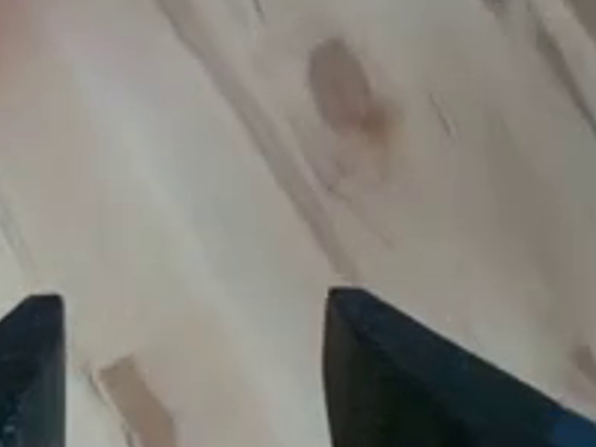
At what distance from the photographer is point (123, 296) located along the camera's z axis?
0.307 m

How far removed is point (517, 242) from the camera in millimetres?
298

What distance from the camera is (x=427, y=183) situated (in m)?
0.298

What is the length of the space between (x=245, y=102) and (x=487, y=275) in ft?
0.285

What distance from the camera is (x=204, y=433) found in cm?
30.9

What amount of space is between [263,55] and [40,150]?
0.078 m

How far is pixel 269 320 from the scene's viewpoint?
0.305 m

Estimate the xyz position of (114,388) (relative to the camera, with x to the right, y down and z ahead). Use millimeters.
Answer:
(-59, 53, 310)

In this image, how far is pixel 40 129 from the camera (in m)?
0.304

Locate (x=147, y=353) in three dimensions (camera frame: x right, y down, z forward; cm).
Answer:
(-4.9, 4.1, 30.8)

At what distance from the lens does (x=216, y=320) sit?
30.6 centimetres

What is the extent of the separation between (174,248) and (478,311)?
9.2 centimetres

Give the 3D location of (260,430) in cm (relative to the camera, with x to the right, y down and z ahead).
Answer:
(-1.3, 6.4, 30.8)

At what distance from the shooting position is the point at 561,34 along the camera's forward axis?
29.2 cm

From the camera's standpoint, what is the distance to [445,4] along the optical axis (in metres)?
0.293

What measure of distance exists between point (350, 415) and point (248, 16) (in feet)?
0.704

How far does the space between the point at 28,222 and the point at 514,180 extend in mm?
149
